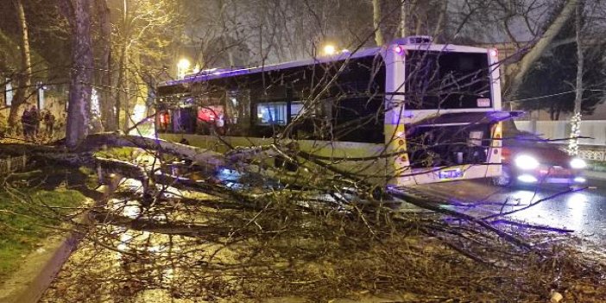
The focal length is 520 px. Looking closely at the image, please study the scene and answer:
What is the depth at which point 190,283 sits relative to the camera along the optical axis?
4.93 m

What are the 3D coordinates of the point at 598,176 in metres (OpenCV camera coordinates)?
(8.60, 0.73, 15.09)

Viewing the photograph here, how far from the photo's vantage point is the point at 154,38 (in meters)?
24.6

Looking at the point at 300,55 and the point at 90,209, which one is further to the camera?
the point at 300,55

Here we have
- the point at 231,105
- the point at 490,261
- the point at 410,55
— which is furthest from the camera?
the point at 231,105

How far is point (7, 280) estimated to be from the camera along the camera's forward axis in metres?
4.35

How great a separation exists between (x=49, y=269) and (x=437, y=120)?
6.17m

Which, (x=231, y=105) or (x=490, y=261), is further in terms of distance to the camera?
(x=231, y=105)

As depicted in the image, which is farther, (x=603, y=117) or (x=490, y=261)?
(x=603, y=117)

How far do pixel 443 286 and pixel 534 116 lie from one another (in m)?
33.9

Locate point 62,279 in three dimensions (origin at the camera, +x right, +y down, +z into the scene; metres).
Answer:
(-2.35, 1.25, 5.06)

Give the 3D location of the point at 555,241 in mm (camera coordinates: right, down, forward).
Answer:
(3008, 1070, 6176)

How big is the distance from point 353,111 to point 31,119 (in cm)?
1135

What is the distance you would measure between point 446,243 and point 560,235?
2235 mm

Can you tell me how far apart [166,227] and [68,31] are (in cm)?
1659

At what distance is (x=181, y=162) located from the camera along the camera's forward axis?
7492 millimetres

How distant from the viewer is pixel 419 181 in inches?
356

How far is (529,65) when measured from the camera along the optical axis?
57.9 feet

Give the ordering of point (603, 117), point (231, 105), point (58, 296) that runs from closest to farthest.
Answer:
point (58, 296)
point (231, 105)
point (603, 117)

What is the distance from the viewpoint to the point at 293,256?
5527mm

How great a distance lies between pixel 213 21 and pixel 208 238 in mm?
25420

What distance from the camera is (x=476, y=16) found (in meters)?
21.0

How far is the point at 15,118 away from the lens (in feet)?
56.9
